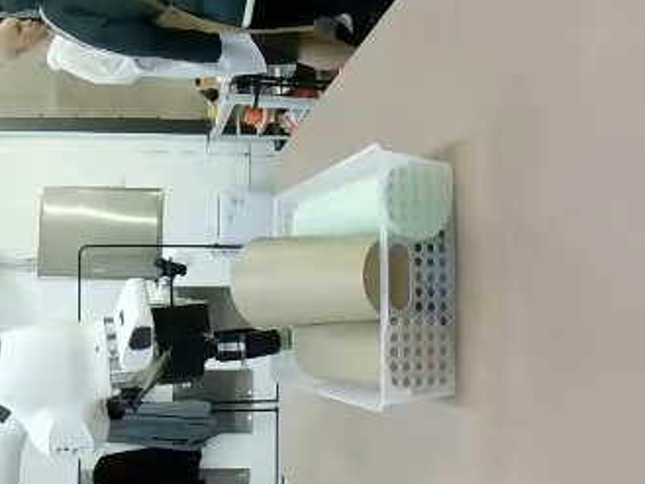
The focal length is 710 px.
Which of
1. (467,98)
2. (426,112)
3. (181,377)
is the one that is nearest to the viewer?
(467,98)

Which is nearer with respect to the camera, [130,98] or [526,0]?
[526,0]

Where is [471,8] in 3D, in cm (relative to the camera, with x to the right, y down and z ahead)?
(12.6, -19.3, 56.2)

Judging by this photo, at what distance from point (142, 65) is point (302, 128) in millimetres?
1337

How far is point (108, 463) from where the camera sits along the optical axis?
12.555ft

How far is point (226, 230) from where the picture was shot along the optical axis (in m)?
4.099

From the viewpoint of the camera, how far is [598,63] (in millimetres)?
401

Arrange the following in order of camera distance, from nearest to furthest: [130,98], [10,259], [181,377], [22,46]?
[181,377]
[22,46]
[10,259]
[130,98]

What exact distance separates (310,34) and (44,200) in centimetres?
224.8

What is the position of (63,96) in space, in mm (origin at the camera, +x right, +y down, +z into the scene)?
(-1594, -941, 4216)

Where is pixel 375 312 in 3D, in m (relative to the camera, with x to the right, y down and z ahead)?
(0.041, 0.054, 0.545)

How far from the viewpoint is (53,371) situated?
67.4 cm

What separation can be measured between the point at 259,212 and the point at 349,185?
353.4 centimetres

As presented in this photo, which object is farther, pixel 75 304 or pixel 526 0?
pixel 75 304

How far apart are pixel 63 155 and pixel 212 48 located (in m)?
2.210

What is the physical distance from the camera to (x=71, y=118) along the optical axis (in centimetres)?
416.5

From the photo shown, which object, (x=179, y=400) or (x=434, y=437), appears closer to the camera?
(x=434, y=437)

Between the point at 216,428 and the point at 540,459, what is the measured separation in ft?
12.048

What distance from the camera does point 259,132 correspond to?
3.541m

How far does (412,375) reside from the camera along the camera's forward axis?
0.549 meters

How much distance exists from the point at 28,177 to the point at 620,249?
13.518ft

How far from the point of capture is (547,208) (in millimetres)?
458

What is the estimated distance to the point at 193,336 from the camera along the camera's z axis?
2.377 feet
